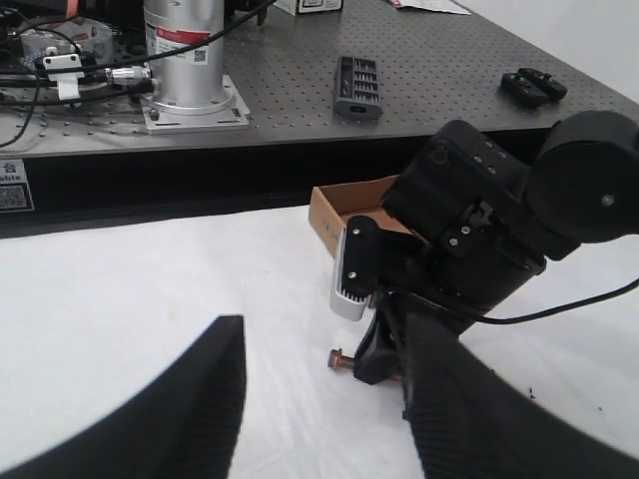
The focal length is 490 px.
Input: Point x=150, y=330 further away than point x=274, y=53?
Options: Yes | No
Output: No
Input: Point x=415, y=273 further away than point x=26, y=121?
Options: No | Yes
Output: No
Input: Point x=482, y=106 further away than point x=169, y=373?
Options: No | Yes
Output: Yes
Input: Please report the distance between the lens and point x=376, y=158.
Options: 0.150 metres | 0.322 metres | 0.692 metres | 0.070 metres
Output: 0.692 metres
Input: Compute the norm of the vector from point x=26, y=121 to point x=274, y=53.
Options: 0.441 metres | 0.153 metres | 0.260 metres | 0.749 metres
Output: 0.441 metres
